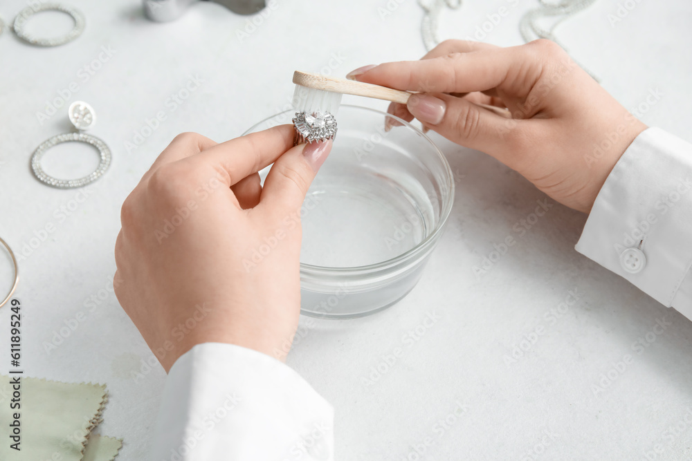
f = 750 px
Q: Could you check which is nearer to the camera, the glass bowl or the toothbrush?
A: It looks like the toothbrush is nearer.
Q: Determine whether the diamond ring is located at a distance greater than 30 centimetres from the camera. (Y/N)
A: Y
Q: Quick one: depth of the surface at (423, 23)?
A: Somewhere near 55.5 centimetres.
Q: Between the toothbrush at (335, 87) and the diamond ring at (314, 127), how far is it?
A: About 2.4 centimetres, straight-line.
